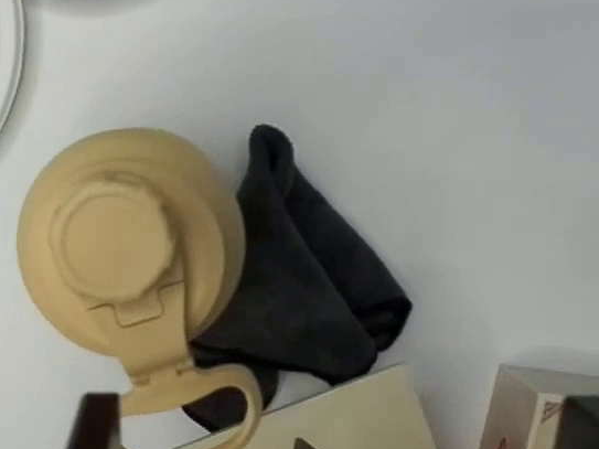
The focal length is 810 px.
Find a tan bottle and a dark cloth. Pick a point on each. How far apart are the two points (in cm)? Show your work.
Tan bottle: at (128, 221), depth ~ 24.7 cm
Dark cloth: at (314, 314), depth ~ 47.1 cm
Offset across the image ~ 9.7 cm
Depth offset = 47.1 - 24.7 = 22.4 cm
Straight-line distance = sqrt(offset across the image**2 + depth offset**2) = sqrt(9.7**2 + 22.4**2) = 24.4 cm
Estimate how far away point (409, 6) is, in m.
0.476
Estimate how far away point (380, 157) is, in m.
0.496
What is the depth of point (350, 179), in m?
0.499
